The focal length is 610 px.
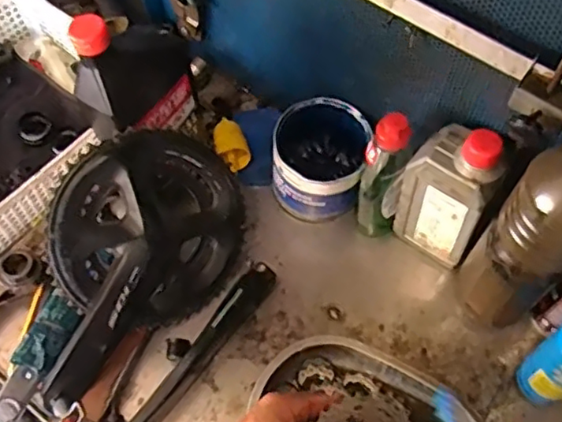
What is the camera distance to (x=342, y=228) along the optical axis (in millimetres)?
688

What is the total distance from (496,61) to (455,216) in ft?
0.528

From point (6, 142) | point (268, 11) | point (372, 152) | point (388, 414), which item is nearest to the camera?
point (388, 414)

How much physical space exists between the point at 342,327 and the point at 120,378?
0.223 m

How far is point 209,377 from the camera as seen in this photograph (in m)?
0.592

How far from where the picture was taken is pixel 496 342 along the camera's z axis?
2.025 ft

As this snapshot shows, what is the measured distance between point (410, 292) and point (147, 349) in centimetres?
27.6

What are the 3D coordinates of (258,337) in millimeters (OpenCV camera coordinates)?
(-22, 129, 616)

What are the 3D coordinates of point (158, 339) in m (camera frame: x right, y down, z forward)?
(-0.124, 0.130, 0.618)

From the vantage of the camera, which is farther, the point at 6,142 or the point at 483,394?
the point at 6,142

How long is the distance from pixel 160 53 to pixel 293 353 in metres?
0.314

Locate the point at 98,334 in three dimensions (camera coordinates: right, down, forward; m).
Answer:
(-0.166, 0.112, 0.558)

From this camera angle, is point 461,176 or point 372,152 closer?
point 461,176

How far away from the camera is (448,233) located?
1.949ft

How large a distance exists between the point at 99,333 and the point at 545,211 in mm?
392

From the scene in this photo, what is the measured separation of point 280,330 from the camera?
2.038 ft

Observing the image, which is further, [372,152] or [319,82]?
[319,82]

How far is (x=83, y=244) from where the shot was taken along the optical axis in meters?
0.554

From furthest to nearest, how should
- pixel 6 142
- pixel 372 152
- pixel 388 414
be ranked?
pixel 6 142, pixel 372 152, pixel 388 414

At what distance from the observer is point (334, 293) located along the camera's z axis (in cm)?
64.1

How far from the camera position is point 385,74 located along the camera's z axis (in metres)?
0.578

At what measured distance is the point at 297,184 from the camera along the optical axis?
1.999 ft

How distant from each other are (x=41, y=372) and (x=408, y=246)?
0.389 meters
